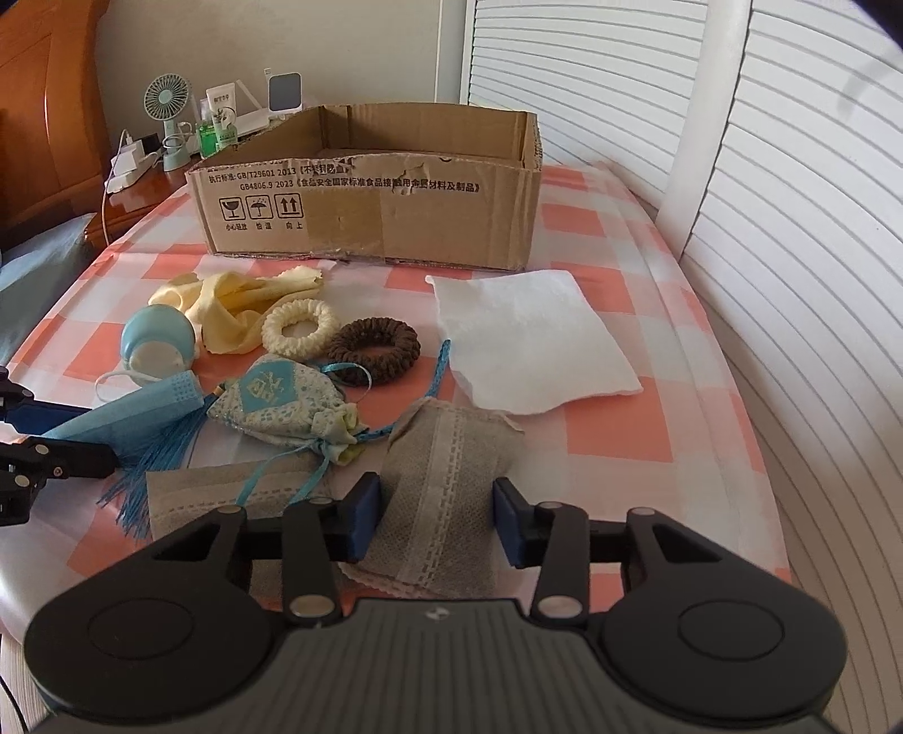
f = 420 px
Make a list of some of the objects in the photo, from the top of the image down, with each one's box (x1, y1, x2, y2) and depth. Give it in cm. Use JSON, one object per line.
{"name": "green desk fan", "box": [144, 73, 192, 171], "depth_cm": 55.2}
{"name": "green bottle", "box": [197, 99, 218, 159], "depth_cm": 64.9}
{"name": "cardboard box", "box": [187, 103, 542, 270], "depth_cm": 23.4}
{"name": "white power strip", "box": [106, 149, 163, 194], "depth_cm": 59.2}
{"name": "white paper towel", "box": [426, 270, 642, 415], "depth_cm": 22.9}
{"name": "cream hair tie", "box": [262, 299, 340, 362], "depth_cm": 21.5}
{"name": "light blue round container", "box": [120, 304, 196, 379], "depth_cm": 18.3}
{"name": "brown hair tie", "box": [327, 317, 420, 386], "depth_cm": 21.6}

